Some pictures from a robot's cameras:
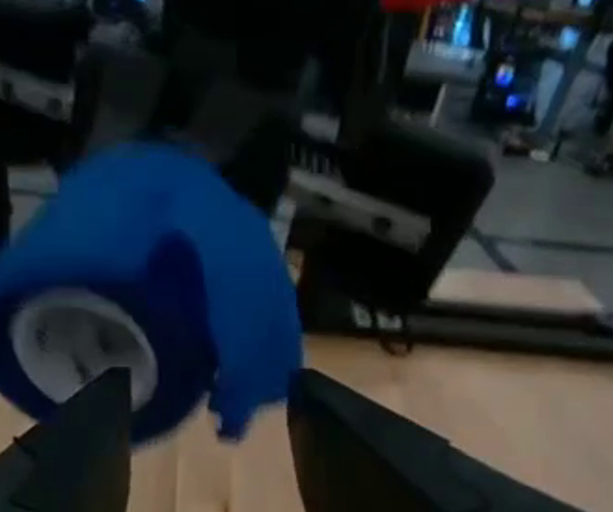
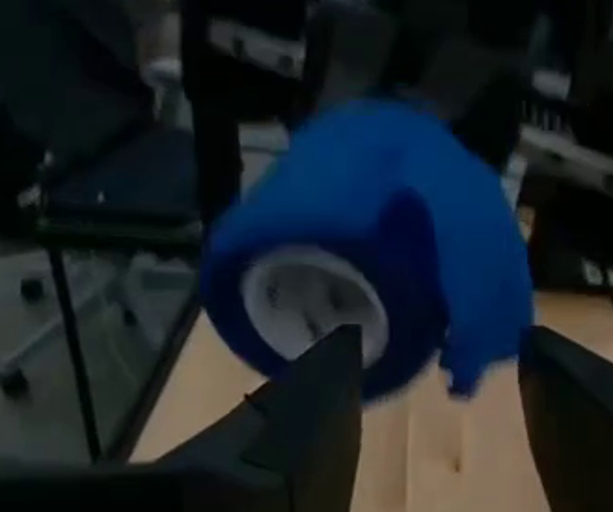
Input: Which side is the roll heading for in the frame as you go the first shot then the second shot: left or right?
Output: Right.
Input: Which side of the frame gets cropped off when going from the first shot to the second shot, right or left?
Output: Right.
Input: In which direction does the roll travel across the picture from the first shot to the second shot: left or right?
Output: Right.
